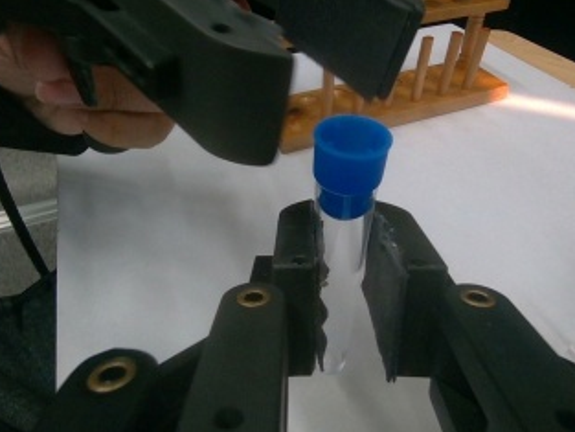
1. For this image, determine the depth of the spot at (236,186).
31.4cm.
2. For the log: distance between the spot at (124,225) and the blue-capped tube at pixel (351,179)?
25.6cm.
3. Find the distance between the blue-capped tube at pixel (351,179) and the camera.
6.8cm.
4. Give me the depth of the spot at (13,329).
28.8cm.
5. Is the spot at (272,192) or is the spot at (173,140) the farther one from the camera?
The spot at (173,140).
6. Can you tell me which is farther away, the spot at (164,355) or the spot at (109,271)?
The spot at (109,271).
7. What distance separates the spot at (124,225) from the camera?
29.0cm.
